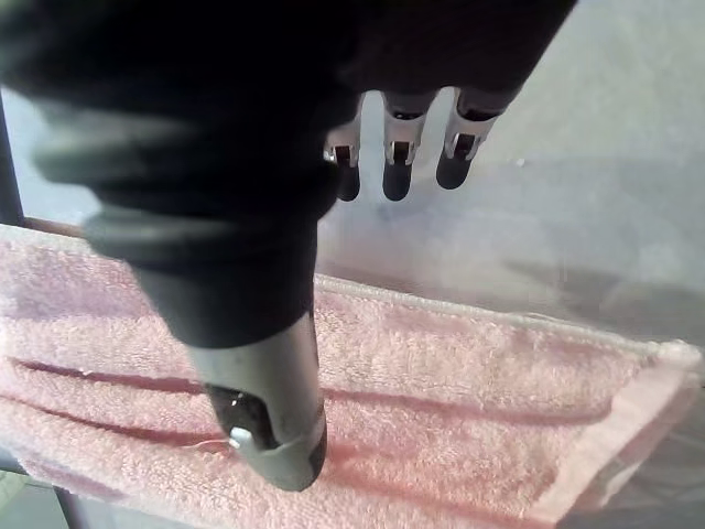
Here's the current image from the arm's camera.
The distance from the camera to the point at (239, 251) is 5.2 centimeters.
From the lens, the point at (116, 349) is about 18.9 centimeters away.
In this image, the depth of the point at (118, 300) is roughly 18.8 centimeters.
